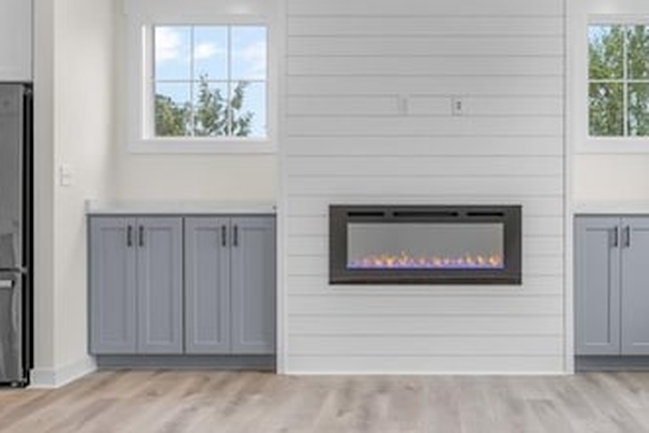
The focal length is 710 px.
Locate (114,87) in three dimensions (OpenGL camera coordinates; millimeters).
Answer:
(-1459, 925, -5280)

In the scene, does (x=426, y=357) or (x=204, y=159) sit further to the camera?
(x=204, y=159)

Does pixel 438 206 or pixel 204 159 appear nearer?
pixel 438 206

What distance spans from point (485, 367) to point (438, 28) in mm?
2166

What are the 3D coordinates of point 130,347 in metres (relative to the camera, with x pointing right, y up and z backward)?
(-1.22, -0.84, -4.81)

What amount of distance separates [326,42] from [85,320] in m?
2.35

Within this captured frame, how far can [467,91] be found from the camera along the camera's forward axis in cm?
438

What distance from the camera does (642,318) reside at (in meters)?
4.31

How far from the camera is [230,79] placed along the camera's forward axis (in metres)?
5.27

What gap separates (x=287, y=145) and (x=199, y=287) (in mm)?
1074

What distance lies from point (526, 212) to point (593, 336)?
905 mm

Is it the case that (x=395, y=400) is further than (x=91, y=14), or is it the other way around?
(x=91, y=14)

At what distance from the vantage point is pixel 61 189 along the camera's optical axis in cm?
455

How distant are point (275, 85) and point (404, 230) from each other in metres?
1.50

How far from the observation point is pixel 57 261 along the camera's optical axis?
4.51 metres

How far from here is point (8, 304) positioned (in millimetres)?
4423

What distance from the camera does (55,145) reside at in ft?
14.8

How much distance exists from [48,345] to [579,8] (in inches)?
160

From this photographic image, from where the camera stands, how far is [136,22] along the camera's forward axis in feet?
17.2

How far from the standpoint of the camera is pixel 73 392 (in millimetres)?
4307

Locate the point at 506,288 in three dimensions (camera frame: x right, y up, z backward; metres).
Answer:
(1.16, -0.46, -4.38)
